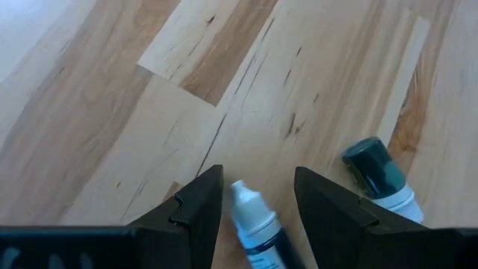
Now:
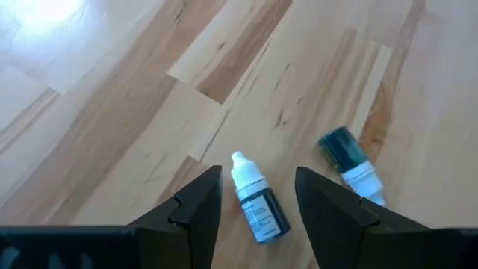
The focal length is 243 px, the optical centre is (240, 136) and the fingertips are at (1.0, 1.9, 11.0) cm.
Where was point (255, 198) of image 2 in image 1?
[264, 249]
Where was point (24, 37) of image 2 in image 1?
out of view
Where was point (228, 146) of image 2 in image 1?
[227, 166]
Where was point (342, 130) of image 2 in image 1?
[377, 146]
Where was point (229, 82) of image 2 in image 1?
[224, 74]
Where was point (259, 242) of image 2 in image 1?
out of view
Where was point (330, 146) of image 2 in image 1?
[360, 166]
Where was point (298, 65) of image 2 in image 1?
[313, 49]
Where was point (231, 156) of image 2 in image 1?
[232, 186]
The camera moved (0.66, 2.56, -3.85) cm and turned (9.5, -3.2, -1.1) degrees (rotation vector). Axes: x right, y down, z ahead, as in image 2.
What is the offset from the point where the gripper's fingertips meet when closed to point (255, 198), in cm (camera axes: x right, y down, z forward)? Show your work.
Same point in image 1: (264, 249)
Lens distortion: small
Corrected for the turn = (264, 249) rotated by (-9.5, 3.2, 1.1) degrees = (278, 304)
Shift in y = 304 - 198 = 106 px
Pixels from centre = 304 - 136 = 168 px
Depth = (focal length × move down - pixels from centre × move ahead) / shift = (243 × 2.56 - 168 × (-3.85)) / 106 = (622.08 - (-646.8)) / 106 = 1268.88 / 106 = 12.0 cm
Right of the camera = (x - centre x) × depth / focal length = (255 - 240) × 12.0 / 243 = 0.7 cm
Down from the camera = (y - centre y) × depth / focal length = (198 - 136) × 12.0 / 243 = 3.1 cm
Offset = (right, down, depth) - fingertips = (0.7, 3.1, 12.0) - (1.0, 1.9, 11.0) = (-0.3, 1.2, 1.0) cm
If I closed now, would that point be between the fingertips? maybe
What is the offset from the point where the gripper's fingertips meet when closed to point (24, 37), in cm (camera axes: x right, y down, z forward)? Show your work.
Same point in image 1: out of view, so can't triangulate
Depth by eye ≈ 16.1 cm
Right of the camera ≈ -14.5 cm
Down from the camera ≈ -6.6 cm
Offset = (right, down, depth) - fingertips = (-14.5, -6.6, 16.1) - (1.0, 1.9, 11.0) = (-15.5, -8.5, 5.1) cm
If I closed now, would that point be between the fingertips? no
